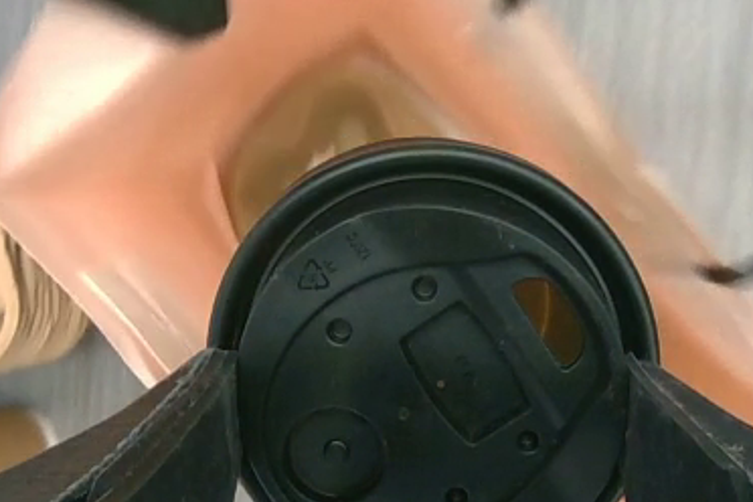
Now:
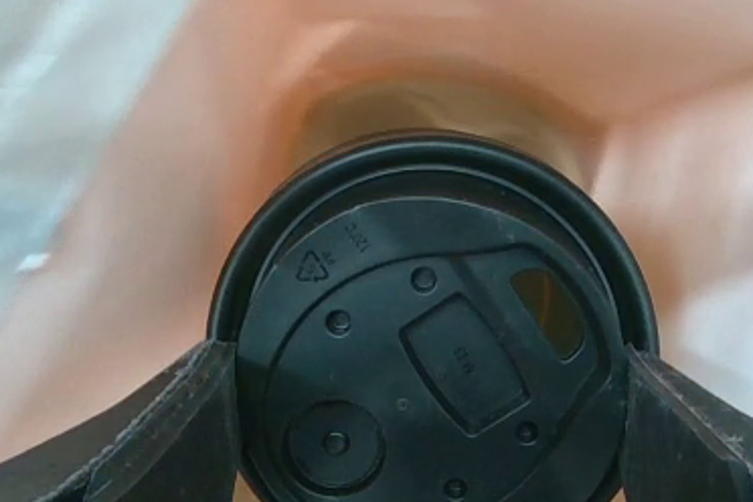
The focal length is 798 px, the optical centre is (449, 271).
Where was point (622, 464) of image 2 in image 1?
on the gripper
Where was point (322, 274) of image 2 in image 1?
moved
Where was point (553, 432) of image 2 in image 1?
moved
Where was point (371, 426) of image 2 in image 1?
moved
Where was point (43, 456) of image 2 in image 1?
on the gripper
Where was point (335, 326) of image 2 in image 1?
moved
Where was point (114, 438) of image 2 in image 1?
on the gripper
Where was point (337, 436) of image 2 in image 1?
moved
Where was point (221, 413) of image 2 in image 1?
on the gripper
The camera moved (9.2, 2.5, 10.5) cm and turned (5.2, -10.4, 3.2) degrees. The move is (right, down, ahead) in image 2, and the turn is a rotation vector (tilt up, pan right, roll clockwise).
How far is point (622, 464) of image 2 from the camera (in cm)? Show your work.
In image 1: it moves with the camera, so can't triangulate
Depth ≈ 14.6 cm
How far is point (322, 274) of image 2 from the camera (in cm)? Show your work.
In image 1: it moved, so can't triangulate
Depth ≈ 13.7 cm
